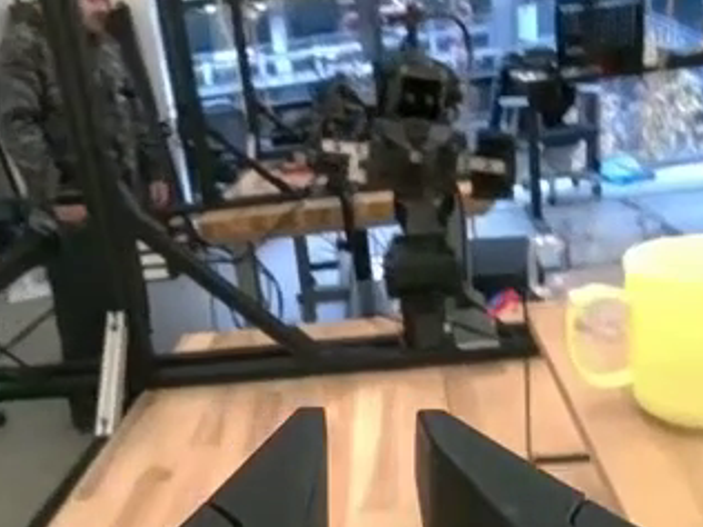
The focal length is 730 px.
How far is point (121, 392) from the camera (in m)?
0.85
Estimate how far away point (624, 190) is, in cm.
471.8
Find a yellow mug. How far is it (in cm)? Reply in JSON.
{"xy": [675, 265], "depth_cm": 39.1}
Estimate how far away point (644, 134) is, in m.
4.45
